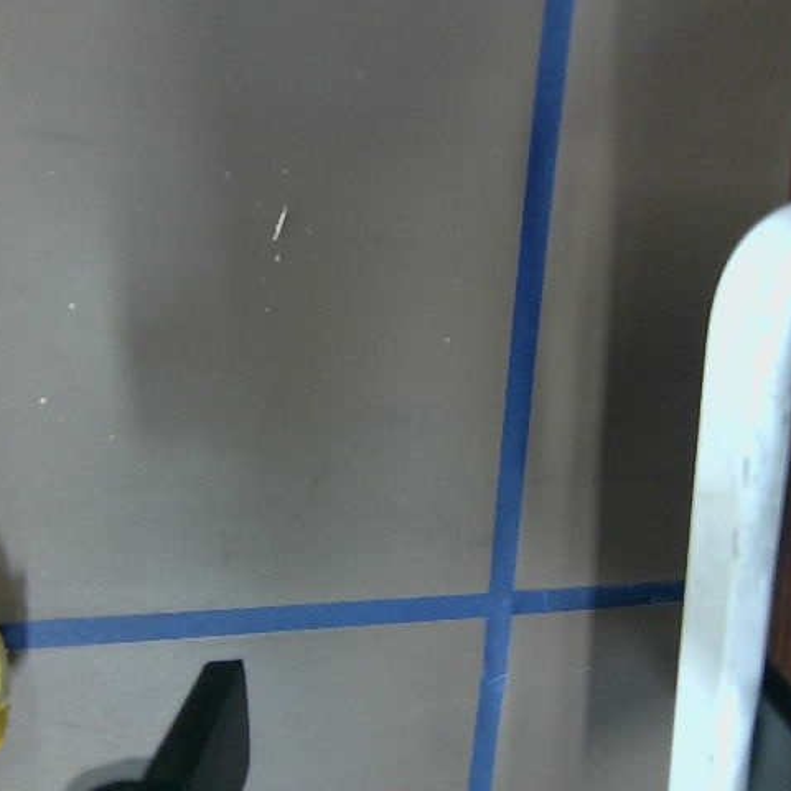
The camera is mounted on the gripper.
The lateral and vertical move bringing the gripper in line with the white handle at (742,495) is 0.047 m to the right and 0.042 m up.
